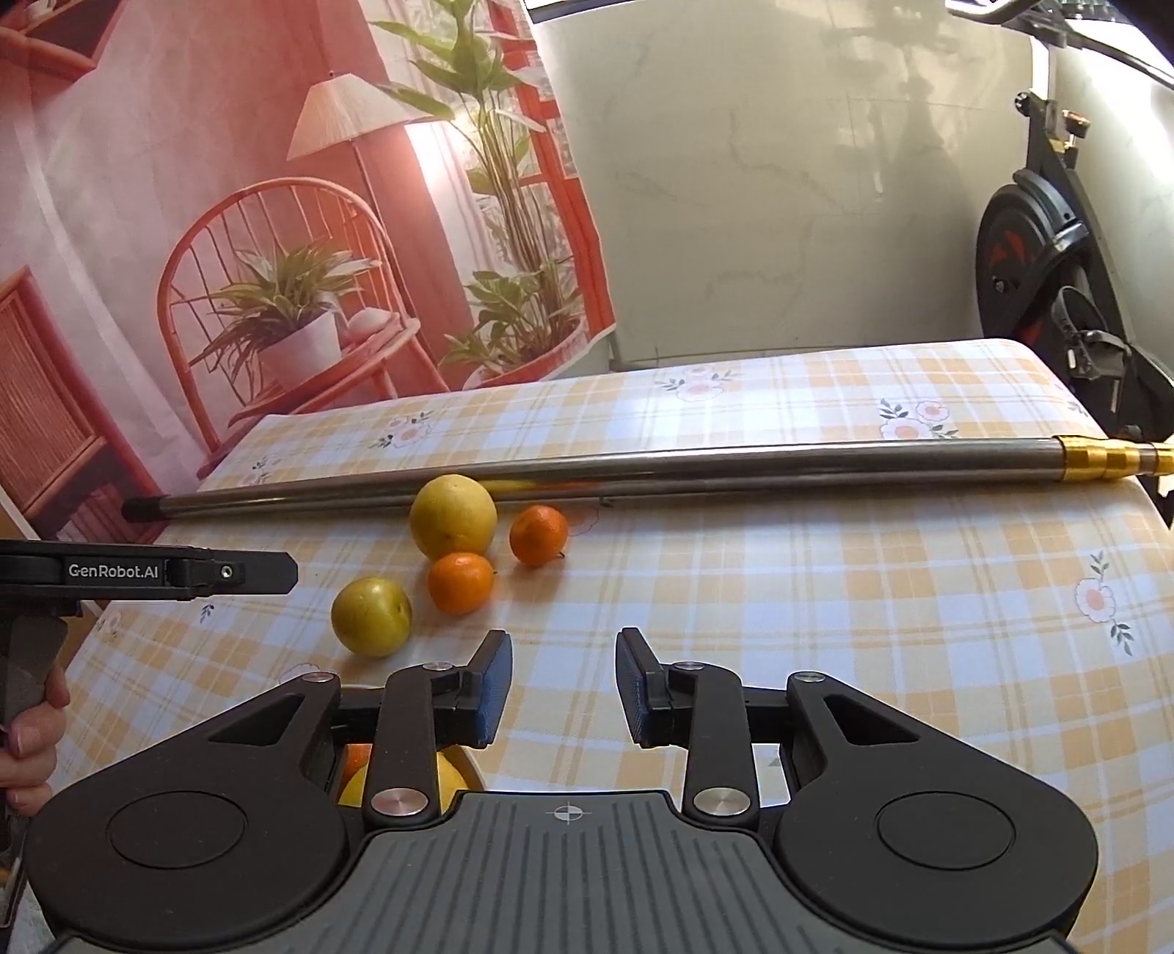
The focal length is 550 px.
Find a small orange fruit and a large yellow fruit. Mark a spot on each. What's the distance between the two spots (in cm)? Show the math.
Small orange fruit: at (540, 531), depth ≈ 31.5 cm
Large yellow fruit: at (454, 511), depth ≈ 31.9 cm
Offset across the image ≈ 5.2 cm
Depth offset = 31.9 - 31.5 = 0.4 cm
Distance = √(offset across the image² + depth offset²) = √(5.2² + 0.4²) = 5.2 cm
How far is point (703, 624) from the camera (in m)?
0.268
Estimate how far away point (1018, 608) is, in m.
0.206
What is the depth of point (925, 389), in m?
0.353
